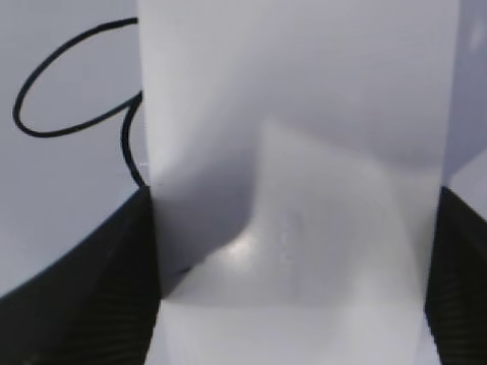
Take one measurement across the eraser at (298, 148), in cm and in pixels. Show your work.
Physical size ≈ 6.0 cm
Edges: (147, 148), (443, 148)
Apparent size = 443 - 147 = 296 px
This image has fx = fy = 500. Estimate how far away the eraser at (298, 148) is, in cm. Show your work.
Depth = focal length × physical size / apparent size = 500 × 6.0 / 296 = 10.1 cm
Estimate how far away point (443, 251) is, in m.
0.100
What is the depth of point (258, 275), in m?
0.110
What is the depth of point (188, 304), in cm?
11.3
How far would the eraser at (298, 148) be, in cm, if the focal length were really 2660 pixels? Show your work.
Depth = focal length × physical size / apparent size = 2660 × 6.0 / 296 = 53.9 cm
